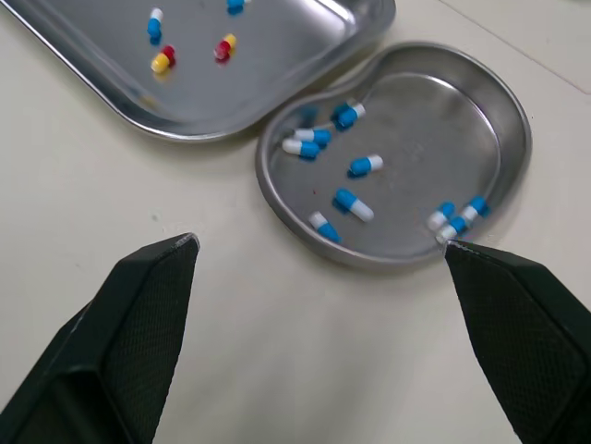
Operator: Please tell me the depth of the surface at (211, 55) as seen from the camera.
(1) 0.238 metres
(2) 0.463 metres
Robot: 1
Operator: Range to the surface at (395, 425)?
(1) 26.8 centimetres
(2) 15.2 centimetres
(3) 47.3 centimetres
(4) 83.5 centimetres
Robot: 2
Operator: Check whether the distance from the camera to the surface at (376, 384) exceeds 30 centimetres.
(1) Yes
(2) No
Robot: 2
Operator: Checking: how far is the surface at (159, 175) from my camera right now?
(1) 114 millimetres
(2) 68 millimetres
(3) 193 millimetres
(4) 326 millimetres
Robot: 3
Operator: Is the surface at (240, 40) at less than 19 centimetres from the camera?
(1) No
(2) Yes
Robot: 1
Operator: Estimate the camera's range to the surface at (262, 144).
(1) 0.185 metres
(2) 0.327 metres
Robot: 1
